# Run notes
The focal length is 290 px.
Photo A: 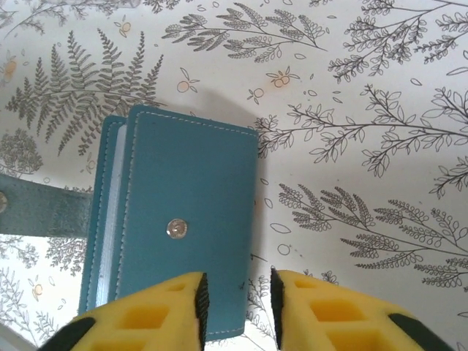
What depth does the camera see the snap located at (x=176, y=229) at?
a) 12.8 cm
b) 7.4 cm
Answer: a) 12.8 cm
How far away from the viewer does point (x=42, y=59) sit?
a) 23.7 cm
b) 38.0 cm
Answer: a) 23.7 cm
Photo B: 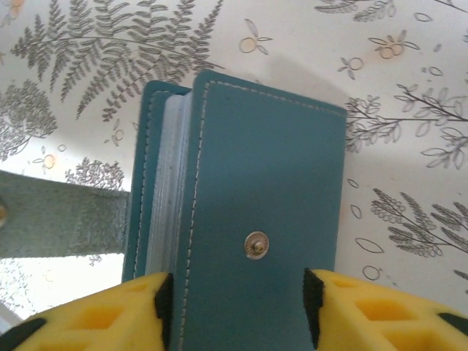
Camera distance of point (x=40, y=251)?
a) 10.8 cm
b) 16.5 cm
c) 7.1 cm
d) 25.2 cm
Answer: c) 7.1 cm
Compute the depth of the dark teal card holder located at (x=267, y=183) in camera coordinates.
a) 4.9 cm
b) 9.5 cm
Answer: b) 9.5 cm
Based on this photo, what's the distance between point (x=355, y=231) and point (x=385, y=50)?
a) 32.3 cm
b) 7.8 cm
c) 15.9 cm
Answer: b) 7.8 cm
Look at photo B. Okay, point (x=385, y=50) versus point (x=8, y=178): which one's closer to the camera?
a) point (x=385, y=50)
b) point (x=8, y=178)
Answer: b) point (x=8, y=178)
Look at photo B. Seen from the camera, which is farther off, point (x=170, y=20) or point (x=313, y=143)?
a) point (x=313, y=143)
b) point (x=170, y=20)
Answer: b) point (x=170, y=20)
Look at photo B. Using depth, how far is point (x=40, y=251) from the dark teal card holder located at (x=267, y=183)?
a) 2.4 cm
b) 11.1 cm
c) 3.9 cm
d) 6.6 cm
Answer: d) 6.6 cm
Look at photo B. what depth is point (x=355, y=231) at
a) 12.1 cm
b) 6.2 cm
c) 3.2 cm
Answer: a) 12.1 cm
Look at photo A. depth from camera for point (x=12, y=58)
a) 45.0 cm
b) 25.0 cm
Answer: b) 25.0 cm
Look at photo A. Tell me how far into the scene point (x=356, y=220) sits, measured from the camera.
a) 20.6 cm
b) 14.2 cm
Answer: b) 14.2 cm
